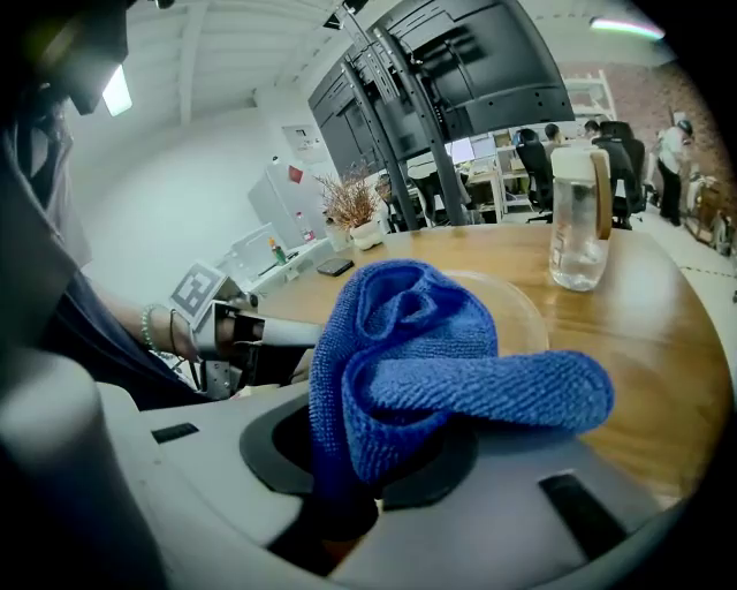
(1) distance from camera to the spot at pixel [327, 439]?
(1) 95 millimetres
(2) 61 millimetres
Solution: (2)
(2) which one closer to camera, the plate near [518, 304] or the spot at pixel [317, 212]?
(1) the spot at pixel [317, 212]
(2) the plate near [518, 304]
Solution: (2)
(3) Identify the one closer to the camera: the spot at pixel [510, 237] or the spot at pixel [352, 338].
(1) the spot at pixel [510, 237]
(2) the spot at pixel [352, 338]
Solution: (2)
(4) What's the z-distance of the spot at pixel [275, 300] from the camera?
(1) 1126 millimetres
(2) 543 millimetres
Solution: (2)
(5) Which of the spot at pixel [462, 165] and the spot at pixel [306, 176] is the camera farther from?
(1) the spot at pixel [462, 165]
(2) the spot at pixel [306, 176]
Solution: (1)
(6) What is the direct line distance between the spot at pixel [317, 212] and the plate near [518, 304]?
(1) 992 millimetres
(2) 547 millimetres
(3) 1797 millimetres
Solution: (3)
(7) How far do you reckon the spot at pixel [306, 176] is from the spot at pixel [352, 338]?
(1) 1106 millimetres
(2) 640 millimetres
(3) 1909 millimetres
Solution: (3)
